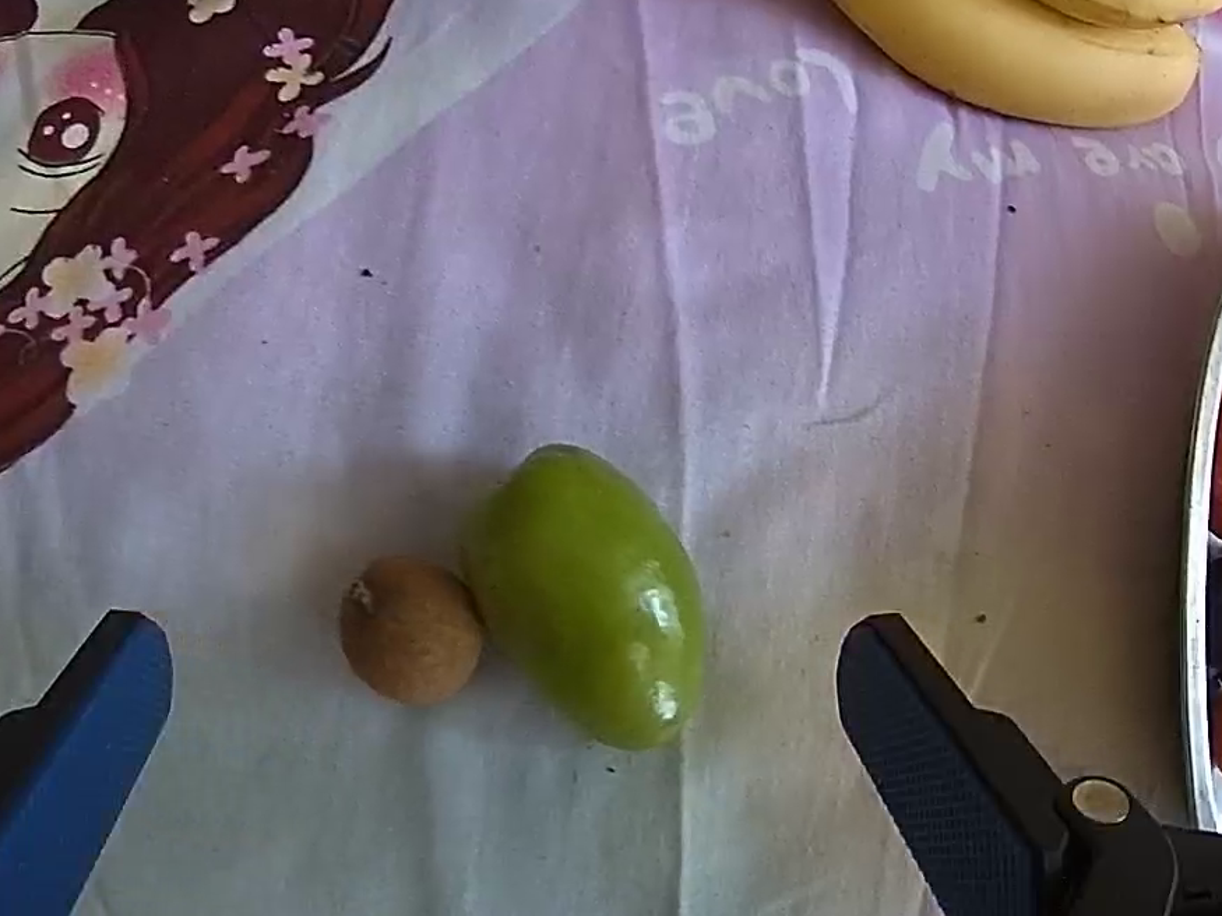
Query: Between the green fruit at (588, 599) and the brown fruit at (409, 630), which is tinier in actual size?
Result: brown fruit
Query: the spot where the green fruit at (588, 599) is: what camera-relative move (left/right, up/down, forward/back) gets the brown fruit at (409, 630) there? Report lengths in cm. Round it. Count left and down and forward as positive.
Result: [-3, -1, -1]
